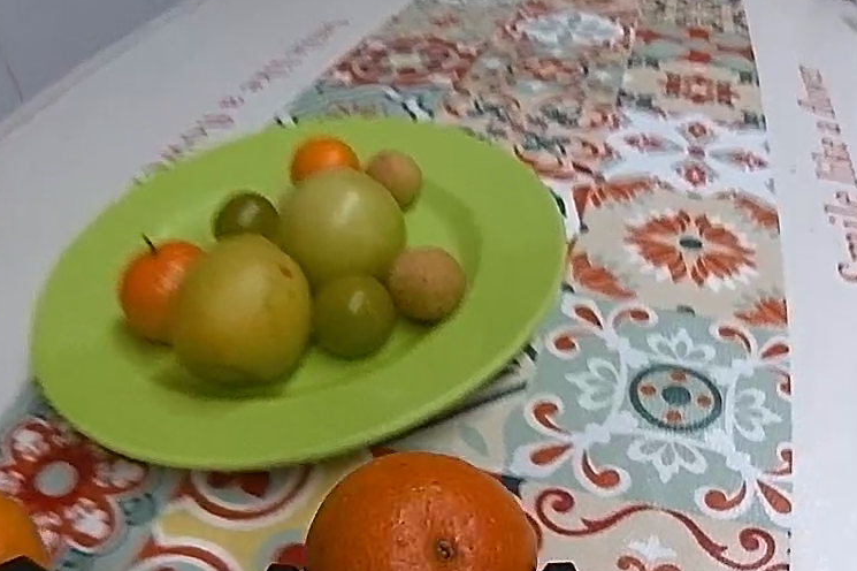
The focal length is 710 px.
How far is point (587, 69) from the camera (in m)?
0.422
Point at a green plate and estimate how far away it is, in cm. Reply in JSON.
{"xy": [124, 391], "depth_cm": 23.5}
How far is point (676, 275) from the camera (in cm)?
27.1
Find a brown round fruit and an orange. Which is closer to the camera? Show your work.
Brown round fruit: pixel (425, 282), depth ≈ 23.9 cm
Orange: pixel (419, 563), depth ≈ 10.7 cm
Comparison: 10.7 < 23.9
Closer to the camera: orange
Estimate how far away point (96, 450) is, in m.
0.237
